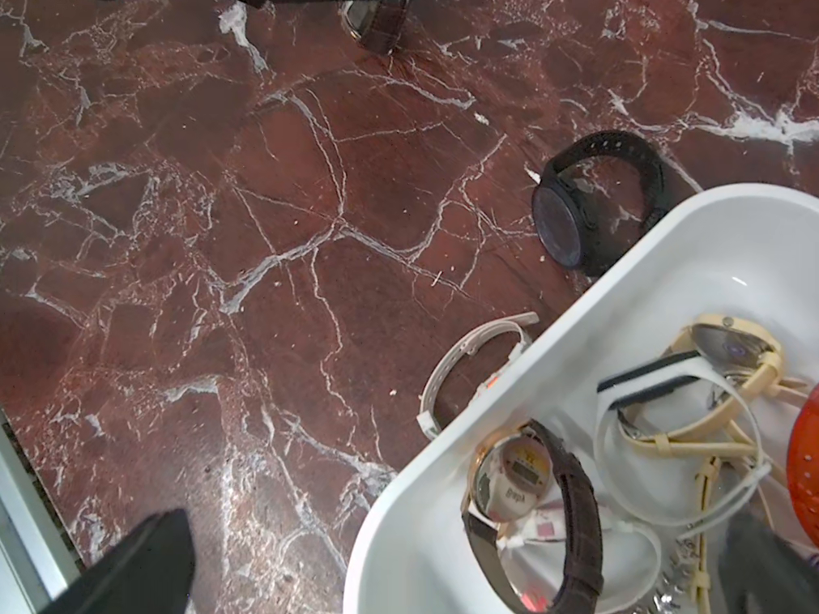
[request] Robot, how far forward along the approach axis is the brown-strap watch near (375, 23) from your fingertips? Round it. Don't use digits.
[reply] Twenty-eight centimetres.
[request] Which direction, left or right, aligns the end effector with the brown-strap watch near (375, 23)?
[reply] Left.
[request] How long is a straight line from the fingertips to the storage box near (800, 221)? Round it. Don't use digits.
[reply] Twenty-one centimetres.
